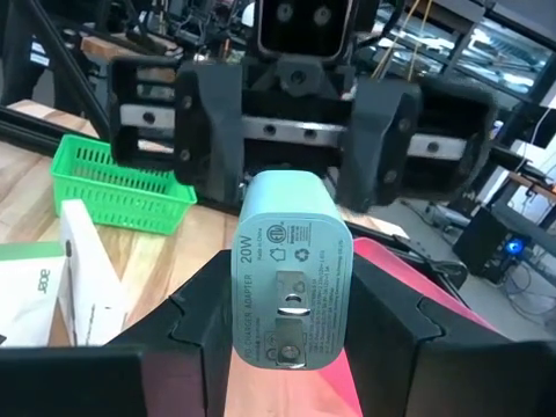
the pale teal plug-in charger block located at column 291, row 272 depth value ... 0.089 m
the spot at column 478, row 26 camera range ... 4.509 m
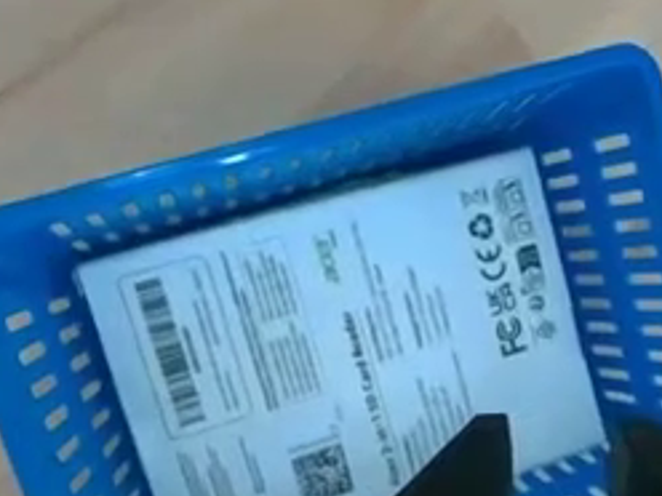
the white box located at column 353, row 374 depth value ... 0.228 m
the blue bin located at column 6, row 268 camera range ... 0.195 m
